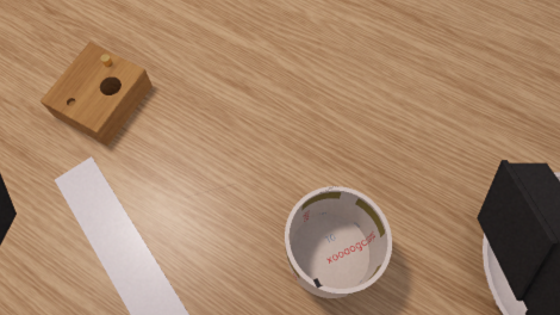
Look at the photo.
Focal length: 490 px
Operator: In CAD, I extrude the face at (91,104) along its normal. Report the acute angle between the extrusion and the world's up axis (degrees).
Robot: 0
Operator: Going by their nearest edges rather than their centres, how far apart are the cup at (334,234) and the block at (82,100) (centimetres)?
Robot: 17
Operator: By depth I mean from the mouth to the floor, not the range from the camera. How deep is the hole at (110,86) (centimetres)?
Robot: 2
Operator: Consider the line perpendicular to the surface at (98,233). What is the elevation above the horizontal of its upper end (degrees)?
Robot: 90
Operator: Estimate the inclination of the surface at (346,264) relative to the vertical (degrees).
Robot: 90
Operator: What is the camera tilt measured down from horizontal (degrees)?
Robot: 69
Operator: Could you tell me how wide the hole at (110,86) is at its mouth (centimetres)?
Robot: 2
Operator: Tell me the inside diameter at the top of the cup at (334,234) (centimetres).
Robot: 6
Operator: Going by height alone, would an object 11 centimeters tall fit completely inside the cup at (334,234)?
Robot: No
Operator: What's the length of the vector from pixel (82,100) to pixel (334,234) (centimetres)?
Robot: 22
